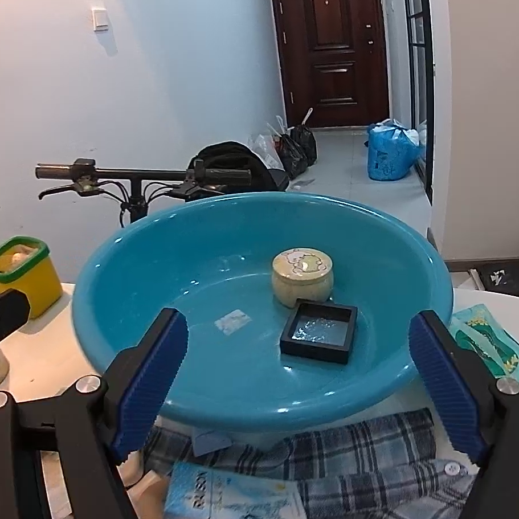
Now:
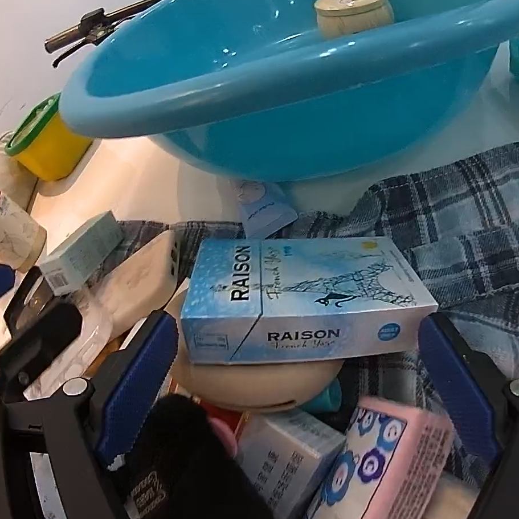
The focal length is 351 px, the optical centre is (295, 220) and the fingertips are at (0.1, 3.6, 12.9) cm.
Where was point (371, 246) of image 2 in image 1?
[281, 488]
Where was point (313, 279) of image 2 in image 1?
[241, 503]
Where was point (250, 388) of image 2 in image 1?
out of view
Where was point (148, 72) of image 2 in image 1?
[132, 286]
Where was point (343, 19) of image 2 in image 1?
[292, 287]
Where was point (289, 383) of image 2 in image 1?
out of view
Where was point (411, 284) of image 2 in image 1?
[298, 516]
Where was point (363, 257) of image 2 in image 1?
[274, 495]
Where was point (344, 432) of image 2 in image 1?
out of view
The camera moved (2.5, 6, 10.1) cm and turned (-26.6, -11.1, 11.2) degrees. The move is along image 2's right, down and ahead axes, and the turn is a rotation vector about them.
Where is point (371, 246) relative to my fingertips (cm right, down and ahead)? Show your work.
Match in image 1: (281, 488)
Lens distortion: too large to triangulate
Estimated depth ≈ 15.1 cm
Right of the camera = (x - centre x) * depth / focal length = (371 - 295) * 15.1 / 351 = 3.3 cm
Down from the camera = (y - centre y) * depth / focal length = (246 - 220) * 15.1 / 351 = 1.1 cm
Offset = (right, down, depth) - fingertips = (3.3, 1.1, 15.1) - (0.1, 3.6, 12.9) = (3.2, -2.5, 2.2) cm
Between the fingers? no
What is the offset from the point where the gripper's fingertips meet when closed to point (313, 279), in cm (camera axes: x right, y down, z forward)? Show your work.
Match in image 1: (241, 503)
Lens distortion: too large to triangulate
Estimated depth ≈ 12.9 cm
Right of the camera = (x - centre x) * depth / focal length = (313 - 295) * 12.9 / 351 = 0.7 cm
Down from the camera = (y - centre y) * depth / focal length = (279 - 220) * 12.9 / 351 = 2.2 cm
Offset = (right, down, depth) - fingertips = (0.7, 2.2, 12.9) - (0.1, 3.6, 12.9) = (0.6, -1.4, 0.0) cm
Between the fingers? maybe
